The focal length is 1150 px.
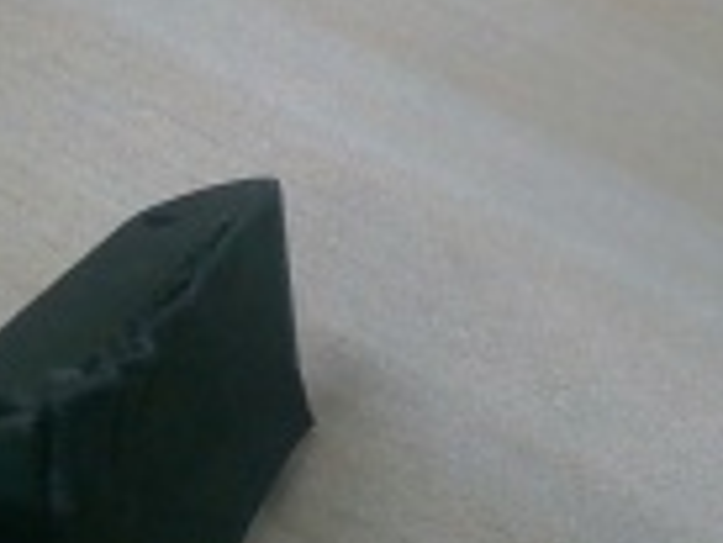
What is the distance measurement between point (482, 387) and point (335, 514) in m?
0.016

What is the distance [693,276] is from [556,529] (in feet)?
0.086

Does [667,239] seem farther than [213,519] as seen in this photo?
Yes

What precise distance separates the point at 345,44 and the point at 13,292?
1.58 inches

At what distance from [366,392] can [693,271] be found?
3.2 centimetres

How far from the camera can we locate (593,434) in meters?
0.101

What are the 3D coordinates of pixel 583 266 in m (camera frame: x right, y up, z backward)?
(0.021, 0.000, -0.108)

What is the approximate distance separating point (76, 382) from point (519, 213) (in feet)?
0.176

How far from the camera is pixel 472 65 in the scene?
120mm

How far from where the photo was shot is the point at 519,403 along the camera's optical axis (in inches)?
4.10

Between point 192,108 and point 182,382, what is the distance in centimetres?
5.3

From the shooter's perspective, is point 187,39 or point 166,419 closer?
point 166,419

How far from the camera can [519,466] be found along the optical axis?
102 mm

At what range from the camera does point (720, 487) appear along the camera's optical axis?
9.7 centimetres

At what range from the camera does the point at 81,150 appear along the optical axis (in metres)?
0.125

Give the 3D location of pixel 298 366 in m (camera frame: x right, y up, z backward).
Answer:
(-0.005, -0.008, -0.104)

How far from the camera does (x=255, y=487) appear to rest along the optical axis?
9.6cm

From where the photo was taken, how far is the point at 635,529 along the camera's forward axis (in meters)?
0.097

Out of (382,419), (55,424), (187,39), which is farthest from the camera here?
(187,39)

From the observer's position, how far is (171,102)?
0.125 metres

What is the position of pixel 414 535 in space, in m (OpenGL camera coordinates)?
(0.005, -0.022, -0.102)

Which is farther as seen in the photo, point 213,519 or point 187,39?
point 187,39

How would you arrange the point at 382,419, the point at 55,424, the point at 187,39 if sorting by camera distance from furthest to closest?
the point at 187,39
the point at 382,419
the point at 55,424
